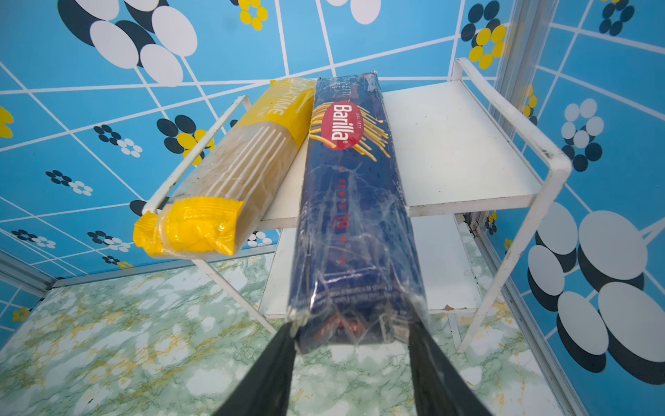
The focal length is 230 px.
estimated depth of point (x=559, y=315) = 37.5 centimeters
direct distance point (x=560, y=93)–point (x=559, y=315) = 32.1 centimeters
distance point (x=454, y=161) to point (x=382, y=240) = 12.6 centimeters
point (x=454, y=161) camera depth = 19.0 centimeters
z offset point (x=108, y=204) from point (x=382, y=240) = 42.2 centimeters
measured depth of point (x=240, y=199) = 15.4 centimeters
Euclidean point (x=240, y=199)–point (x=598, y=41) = 40.0 centimeters
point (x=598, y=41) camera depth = 25.8 centimeters
